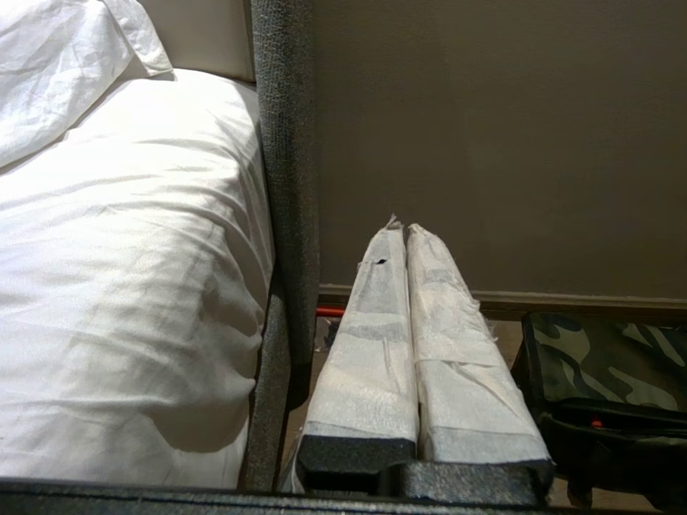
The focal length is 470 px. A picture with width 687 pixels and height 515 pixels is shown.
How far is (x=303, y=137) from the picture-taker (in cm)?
60.0

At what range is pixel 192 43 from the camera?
565mm

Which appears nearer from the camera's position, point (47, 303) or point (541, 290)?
point (47, 303)

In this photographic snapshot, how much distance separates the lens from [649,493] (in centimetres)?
74.0

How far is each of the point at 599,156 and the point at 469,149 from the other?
0.772 feet

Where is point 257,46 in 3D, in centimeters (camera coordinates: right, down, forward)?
(-9.1, -22.4, 49.9)

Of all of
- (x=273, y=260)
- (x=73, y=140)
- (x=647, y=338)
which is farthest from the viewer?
(x=647, y=338)

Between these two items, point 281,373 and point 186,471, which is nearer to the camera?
point 186,471

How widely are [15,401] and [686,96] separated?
948 millimetres

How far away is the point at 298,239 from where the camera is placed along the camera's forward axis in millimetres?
643

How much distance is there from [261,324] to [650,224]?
799 millimetres

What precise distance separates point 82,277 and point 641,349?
830 mm

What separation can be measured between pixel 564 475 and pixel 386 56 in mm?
755

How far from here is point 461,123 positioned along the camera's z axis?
798 millimetres

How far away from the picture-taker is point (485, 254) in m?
0.972

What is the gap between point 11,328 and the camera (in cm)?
25.9

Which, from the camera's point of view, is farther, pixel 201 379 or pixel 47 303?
pixel 201 379

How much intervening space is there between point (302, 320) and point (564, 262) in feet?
1.937

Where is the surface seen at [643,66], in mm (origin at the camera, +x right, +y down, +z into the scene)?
(475, -303, 718)

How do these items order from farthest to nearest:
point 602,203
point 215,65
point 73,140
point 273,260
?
point 602,203 → point 273,260 → point 215,65 → point 73,140

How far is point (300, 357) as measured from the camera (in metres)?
0.809

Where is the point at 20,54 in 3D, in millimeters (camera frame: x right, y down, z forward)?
(-293, -185, 432)

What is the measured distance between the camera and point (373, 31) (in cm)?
71.5
